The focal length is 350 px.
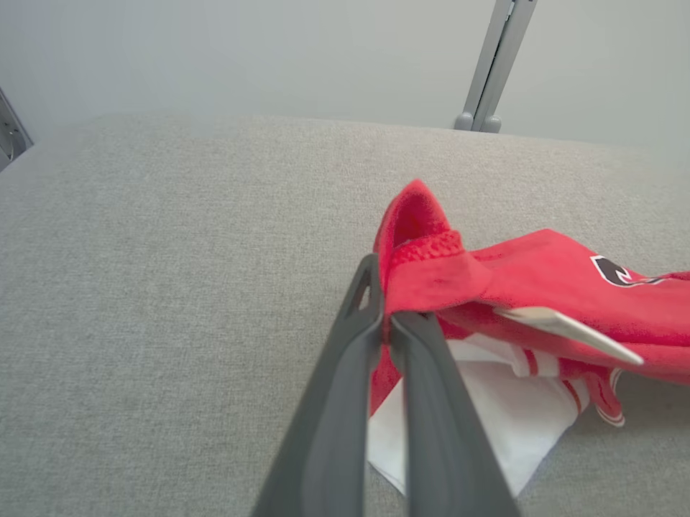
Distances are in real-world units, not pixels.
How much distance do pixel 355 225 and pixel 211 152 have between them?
0.170 metres

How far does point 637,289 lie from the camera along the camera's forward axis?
0.614 ft

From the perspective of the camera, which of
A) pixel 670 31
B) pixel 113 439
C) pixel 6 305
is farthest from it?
pixel 670 31

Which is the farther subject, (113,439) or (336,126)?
(336,126)

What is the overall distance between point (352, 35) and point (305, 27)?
87 mm

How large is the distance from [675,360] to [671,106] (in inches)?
36.15

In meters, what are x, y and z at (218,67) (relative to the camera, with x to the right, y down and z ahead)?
(-0.246, -0.373, 0.683)

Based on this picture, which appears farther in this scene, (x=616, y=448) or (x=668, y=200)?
(x=668, y=200)

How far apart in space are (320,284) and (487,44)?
66.6 cm

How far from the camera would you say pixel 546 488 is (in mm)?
180

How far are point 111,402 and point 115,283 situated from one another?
0.268ft

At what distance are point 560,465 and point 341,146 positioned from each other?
0.324 metres

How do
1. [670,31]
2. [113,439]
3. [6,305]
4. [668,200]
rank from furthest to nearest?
[670,31] > [668,200] > [6,305] > [113,439]

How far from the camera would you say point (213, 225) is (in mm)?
281

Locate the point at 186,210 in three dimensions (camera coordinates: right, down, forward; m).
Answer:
(-0.127, -0.040, 0.291)

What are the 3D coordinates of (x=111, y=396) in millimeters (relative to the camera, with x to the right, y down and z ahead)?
(-127, 75, 199)

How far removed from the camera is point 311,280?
0.250 meters

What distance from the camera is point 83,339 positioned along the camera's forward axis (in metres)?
0.218

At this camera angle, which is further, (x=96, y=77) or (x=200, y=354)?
(x=96, y=77)

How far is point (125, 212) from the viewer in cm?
28.9

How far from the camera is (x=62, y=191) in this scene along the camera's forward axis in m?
0.308

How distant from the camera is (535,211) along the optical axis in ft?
1.023

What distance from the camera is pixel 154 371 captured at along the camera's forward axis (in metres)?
0.208
